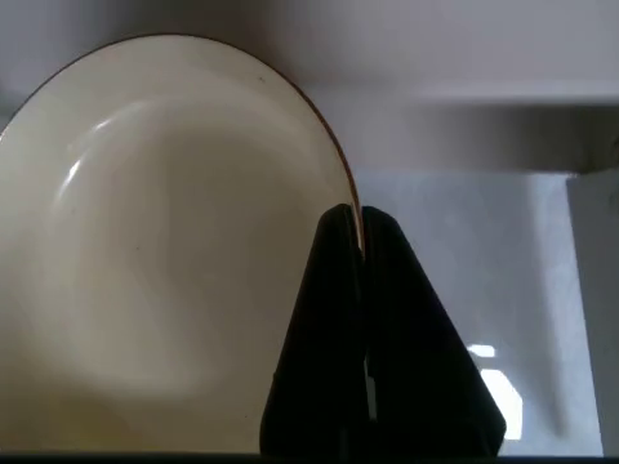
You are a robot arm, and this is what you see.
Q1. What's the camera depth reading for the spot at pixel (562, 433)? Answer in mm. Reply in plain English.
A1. 553mm or so.

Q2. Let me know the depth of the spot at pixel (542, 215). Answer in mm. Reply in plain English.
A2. Maybe 543mm.

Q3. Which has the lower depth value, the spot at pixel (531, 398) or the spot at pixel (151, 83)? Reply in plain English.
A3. Pretty sure it's the spot at pixel (151, 83).

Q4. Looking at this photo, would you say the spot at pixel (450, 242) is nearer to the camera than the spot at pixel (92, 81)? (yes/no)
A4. no

